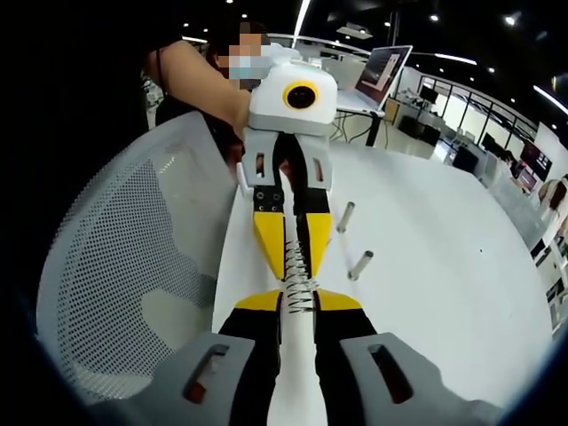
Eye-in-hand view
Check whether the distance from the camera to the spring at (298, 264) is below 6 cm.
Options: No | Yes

No

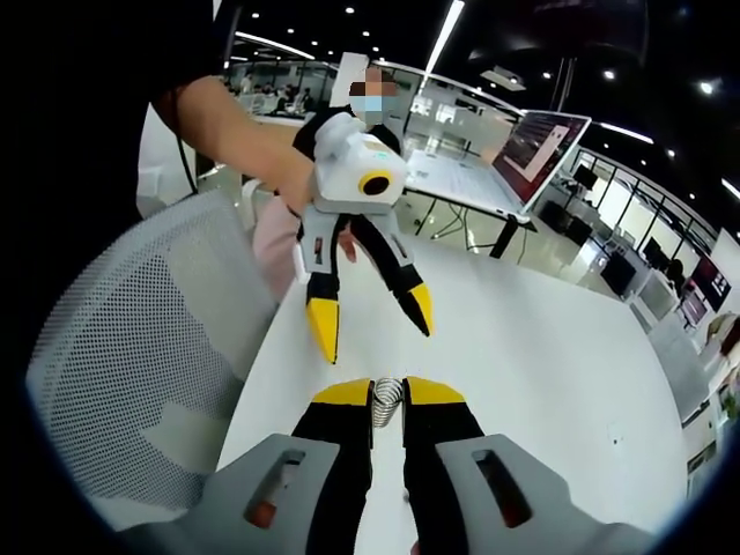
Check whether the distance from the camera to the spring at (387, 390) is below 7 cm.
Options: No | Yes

No

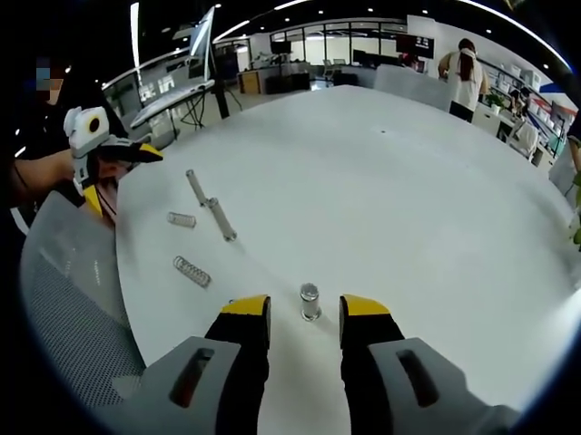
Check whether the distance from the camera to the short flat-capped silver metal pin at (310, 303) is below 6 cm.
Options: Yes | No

No

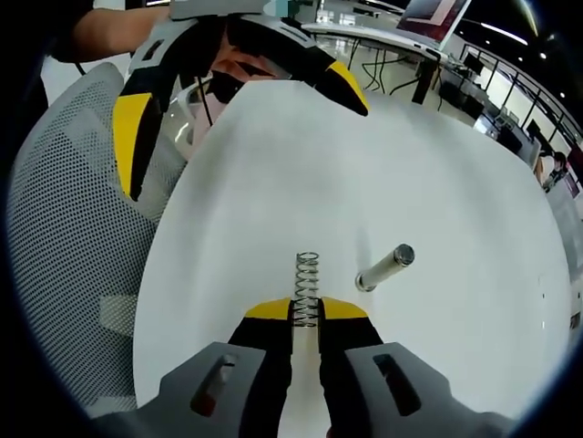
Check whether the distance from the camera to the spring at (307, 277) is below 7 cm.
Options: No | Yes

No

